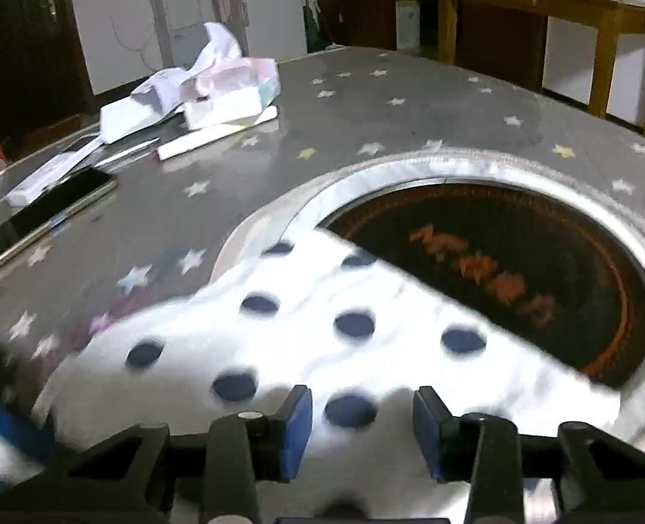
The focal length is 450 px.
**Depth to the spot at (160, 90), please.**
497 millimetres

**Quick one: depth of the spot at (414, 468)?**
128 millimetres

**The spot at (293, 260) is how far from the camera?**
248 millimetres

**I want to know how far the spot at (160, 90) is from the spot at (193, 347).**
430 millimetres

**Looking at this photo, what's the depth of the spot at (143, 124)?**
517 millimetres

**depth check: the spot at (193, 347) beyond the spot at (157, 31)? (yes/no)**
No

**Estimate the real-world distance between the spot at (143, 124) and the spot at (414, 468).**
523 millimetres

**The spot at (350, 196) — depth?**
352 millimetres

